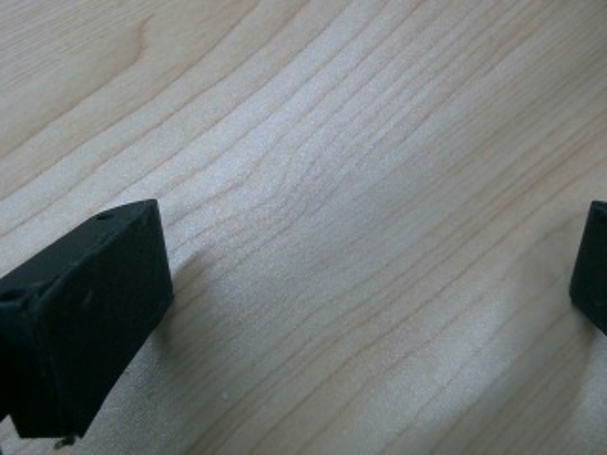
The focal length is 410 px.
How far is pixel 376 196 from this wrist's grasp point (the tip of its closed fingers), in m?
0.01

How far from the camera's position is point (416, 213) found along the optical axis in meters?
0.10

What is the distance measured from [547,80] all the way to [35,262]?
5.14 inches

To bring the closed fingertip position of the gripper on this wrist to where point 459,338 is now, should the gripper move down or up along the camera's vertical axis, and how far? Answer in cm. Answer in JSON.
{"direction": "down", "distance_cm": 2.3}

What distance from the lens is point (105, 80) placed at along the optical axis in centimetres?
12.5

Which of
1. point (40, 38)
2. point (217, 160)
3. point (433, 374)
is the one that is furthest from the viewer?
point (40, 38)

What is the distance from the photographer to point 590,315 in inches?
3.20

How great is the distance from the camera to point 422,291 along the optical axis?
0.310 ft

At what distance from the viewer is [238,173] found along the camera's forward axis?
0.361 feet

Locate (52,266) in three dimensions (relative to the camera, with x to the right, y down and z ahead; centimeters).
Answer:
(-3.7, 0.6, 6.5)

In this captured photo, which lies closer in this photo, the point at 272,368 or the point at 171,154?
the point at 272,368

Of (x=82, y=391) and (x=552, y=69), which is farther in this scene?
(x=552, y=69)

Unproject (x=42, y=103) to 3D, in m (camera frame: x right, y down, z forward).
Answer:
(-0.073, -0.035, 0.123)

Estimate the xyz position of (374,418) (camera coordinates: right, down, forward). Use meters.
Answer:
(0.015, 0.040, 0.085)

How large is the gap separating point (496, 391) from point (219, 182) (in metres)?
0.08

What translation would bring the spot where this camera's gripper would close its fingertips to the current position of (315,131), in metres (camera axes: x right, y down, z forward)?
(-0.017, -0.028, 0.003)

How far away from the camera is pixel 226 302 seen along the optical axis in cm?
9.8

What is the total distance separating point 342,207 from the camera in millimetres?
104

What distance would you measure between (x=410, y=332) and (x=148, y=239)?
0.192 ft

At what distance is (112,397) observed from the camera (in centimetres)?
9.2

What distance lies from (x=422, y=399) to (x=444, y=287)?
25 mm

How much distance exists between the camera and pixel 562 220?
0.320 feet

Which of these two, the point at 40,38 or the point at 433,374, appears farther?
the point at 40,38

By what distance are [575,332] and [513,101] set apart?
0.07 meters

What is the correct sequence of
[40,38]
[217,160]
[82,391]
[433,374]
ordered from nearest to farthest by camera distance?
[82,391], [433,374], [217,160], [40,38]

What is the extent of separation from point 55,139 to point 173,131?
0.03 m

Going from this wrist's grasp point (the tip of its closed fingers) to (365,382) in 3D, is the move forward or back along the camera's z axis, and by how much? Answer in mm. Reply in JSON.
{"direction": "back", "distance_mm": 22}
